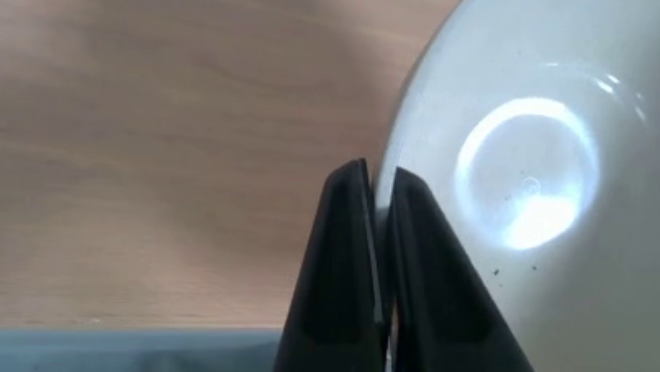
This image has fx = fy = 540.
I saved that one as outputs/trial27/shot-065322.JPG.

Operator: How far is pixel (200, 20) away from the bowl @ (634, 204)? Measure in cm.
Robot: Around 17 cm, point to point.
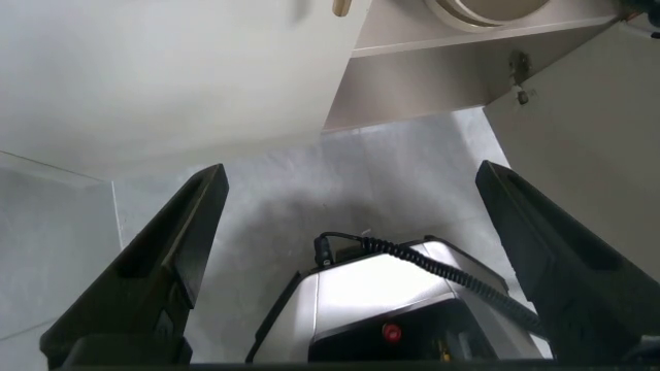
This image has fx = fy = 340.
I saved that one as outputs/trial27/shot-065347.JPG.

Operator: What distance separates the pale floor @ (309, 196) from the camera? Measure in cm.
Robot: Estimated at 75 cm.
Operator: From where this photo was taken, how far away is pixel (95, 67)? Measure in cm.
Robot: It's about 26 cm away.
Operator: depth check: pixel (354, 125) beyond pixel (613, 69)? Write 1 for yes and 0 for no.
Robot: 1
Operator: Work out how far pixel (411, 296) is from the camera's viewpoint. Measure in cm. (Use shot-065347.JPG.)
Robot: The camera is 52 cm from pixel (411, 296).
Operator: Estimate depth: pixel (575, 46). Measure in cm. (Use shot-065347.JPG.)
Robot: I'd say 47 cm.
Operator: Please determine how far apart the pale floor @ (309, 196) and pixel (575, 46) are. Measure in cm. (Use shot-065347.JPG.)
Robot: Somewhere around 53 cm.
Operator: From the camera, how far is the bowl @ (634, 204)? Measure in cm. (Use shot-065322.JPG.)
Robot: The bowl @ (634, 204) sits about 17 cm away.
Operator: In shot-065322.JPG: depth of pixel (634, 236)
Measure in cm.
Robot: Around 17 cm.
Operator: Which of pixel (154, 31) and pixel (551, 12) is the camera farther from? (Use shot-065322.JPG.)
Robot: Pixel (154, 31) is more distant.
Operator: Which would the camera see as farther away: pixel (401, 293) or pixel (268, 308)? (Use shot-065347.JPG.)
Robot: My answer is pixel (268, 308).
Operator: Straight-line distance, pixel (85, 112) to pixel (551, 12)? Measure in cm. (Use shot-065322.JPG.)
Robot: It's about 15 cm.
